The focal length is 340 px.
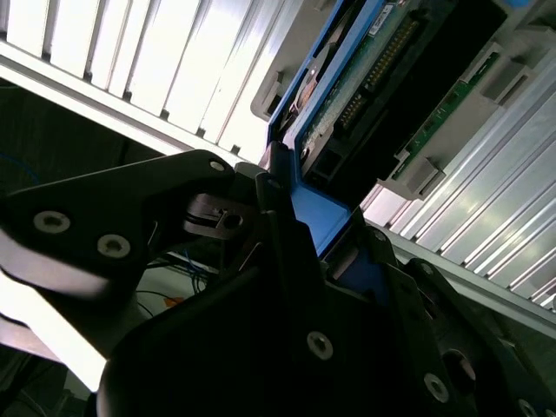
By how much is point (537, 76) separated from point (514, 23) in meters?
0.049

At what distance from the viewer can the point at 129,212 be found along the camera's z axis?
0.079 m

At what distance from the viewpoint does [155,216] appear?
9.2 centimetres

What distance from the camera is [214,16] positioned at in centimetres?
30.0

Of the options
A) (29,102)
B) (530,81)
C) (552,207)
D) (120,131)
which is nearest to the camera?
(530,81)

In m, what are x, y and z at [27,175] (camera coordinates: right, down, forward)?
(-0.966, -0.120, 1.316)

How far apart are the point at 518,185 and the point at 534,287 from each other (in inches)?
6.50

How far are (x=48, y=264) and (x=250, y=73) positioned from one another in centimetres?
29.6

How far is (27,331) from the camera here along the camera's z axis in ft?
0.255

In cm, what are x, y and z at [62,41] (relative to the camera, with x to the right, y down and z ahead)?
(-20.0, -15.4, 31.6)

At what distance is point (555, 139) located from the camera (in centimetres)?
34.4

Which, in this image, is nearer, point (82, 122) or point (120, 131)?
point (120, 131)

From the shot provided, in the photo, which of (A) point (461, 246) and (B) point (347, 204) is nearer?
(B) point (347, 204)

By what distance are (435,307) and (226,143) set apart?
29.3 centimetres

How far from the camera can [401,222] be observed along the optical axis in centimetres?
40.2

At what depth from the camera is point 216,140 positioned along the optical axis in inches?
14.22

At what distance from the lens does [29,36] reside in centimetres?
31.5

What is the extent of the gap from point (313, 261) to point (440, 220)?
0.360 m

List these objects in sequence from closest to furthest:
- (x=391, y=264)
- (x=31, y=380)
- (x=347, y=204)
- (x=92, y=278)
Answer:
(x=92, y=278) → (x=391, y=264) → (x=347, y=204) → (x=31, y=380)

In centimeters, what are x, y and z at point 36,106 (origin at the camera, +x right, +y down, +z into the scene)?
(-82.8, -34.7, 117.2)

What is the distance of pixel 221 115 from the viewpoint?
34.7 centimetres

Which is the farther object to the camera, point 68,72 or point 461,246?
point 461,246

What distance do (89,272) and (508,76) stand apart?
0.354 metres
